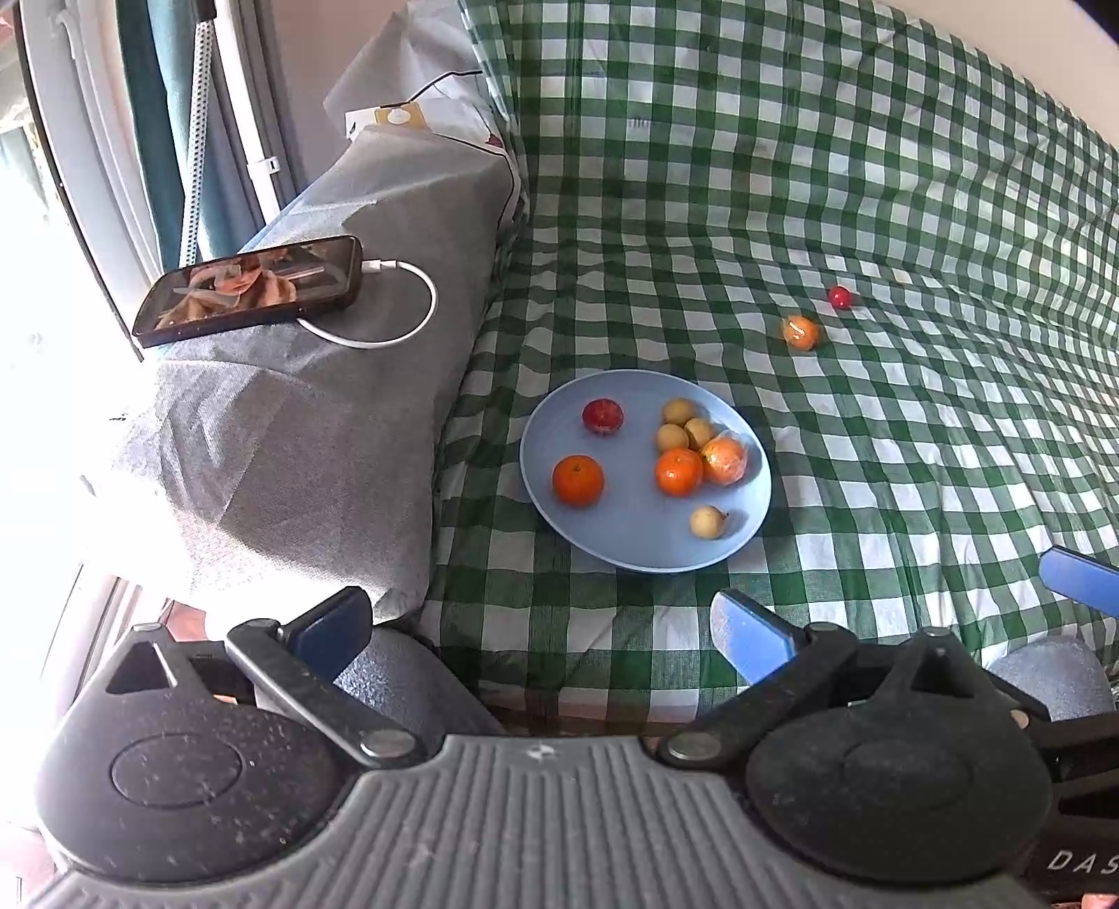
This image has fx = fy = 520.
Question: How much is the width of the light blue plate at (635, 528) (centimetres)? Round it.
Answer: Best guess: 19 centimetres.

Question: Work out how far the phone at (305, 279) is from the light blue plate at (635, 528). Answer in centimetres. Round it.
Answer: They're about 28 centimetres apart.

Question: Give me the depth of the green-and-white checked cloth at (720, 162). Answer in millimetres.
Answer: I'd say 585 millimetres.

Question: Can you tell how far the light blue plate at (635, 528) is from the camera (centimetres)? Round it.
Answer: The camera is 36 centimetres from the light blue plate at (635, 528).

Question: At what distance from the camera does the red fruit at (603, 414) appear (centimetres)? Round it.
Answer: About 41 centimetres.

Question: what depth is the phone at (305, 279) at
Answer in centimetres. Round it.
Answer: About 28 centimetres from the camera.

